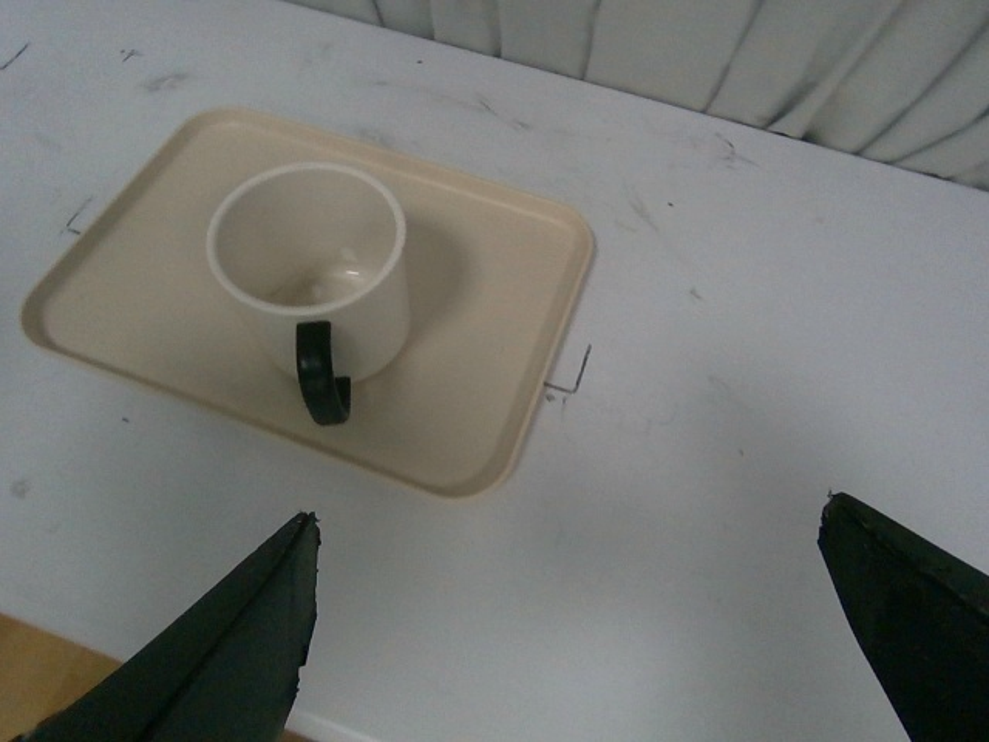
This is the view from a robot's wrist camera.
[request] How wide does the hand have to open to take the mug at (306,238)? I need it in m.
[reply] 0.091 m
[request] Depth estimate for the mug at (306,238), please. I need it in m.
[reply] 0.362 m
